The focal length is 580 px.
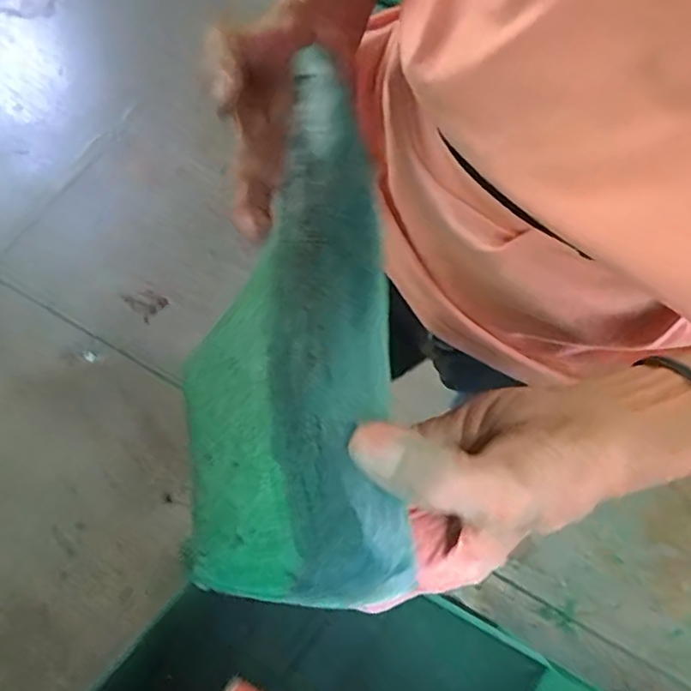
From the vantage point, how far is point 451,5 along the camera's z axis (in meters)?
0.301

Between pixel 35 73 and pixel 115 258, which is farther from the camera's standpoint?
pixel 35 73

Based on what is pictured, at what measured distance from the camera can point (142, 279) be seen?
1383 mm

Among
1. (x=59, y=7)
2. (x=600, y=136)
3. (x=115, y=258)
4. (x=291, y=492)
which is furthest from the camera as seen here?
(x=59, y=7)

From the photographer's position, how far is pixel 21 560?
1.130 meters

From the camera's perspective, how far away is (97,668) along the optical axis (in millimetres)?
1028

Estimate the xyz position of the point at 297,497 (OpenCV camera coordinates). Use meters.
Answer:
(-0.019, 0.060, 0.231)

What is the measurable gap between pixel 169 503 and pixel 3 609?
1.101 feet

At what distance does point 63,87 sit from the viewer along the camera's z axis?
64.77 inches

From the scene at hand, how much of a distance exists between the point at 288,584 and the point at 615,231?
0.706 ft

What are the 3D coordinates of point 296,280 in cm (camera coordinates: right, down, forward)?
(-2.1, -2.7, 24.6)

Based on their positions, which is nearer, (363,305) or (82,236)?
(363,305)

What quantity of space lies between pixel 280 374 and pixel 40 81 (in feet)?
5.812

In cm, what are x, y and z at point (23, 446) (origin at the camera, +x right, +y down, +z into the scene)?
(-67.0, 21.0, 121.5)

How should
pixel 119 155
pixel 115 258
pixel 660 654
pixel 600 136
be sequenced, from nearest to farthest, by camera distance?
pixel 600 136
pixel 660 654
pixel 115 258
pixel 119 155

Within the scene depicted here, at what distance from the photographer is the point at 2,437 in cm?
120.4

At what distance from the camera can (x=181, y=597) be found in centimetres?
49.1

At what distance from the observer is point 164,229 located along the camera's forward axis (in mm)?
1460

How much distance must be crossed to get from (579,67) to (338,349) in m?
0.163

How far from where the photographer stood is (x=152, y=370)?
129.6 cm

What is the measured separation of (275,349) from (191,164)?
145.7cm

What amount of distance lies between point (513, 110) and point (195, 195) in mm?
1368
